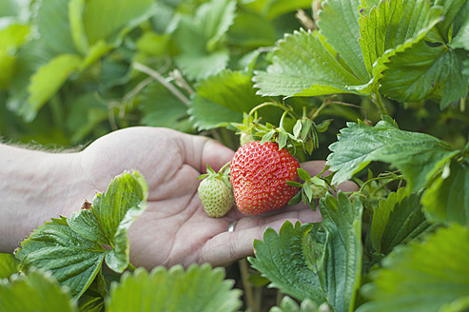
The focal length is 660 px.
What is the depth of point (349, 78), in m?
0.377
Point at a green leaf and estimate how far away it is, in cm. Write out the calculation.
Pixel: (388, 150)
Edges: (329, 147), (457, 154)
Apparent span = sqrt((457 - 329)^2 + (154 - 147)^2) = 128 px
Actual span ≈ 6.3 cm
Distance = focal length * actual span / apparent span = 660 * 6.3 / 128 = 32.5 cm
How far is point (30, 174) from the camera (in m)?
0.445
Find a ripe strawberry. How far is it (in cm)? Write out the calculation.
Pixel: (263, 177)
Edges: (254, 214), (271, 142)
Apparent span = sqrt((271 - 254)^2 + (214 - 142)^2) = 74 px
Actual span ≈ 4.2 cm
Distance = focal length * actual span / apparent span = 660 * 4.2 / 74 = 37.5 cm
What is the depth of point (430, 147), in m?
0.322
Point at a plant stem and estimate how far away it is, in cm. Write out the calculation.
Pixel: (163, 82)
Edges: (135, 62), (189, 102)
Apparent span = sqrt((189 - 135)^2 + (102 - 62)^2) = 67 px
Actual span ≈ 5.1 cm
Distance = focal length * actual span / apparent span = 660 * 5.1 / 67 = 50.2 cm
